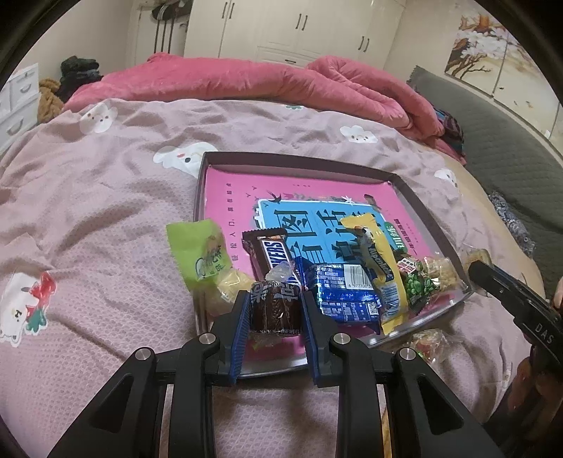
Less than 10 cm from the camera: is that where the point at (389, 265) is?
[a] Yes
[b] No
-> b
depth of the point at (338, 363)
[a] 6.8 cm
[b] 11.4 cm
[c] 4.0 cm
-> a
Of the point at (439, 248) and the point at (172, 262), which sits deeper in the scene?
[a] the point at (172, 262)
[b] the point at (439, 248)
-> b
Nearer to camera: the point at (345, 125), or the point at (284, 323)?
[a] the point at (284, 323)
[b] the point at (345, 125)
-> a
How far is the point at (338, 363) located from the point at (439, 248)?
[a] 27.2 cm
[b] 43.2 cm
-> a
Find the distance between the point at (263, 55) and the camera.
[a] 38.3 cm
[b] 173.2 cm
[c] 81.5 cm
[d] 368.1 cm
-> b
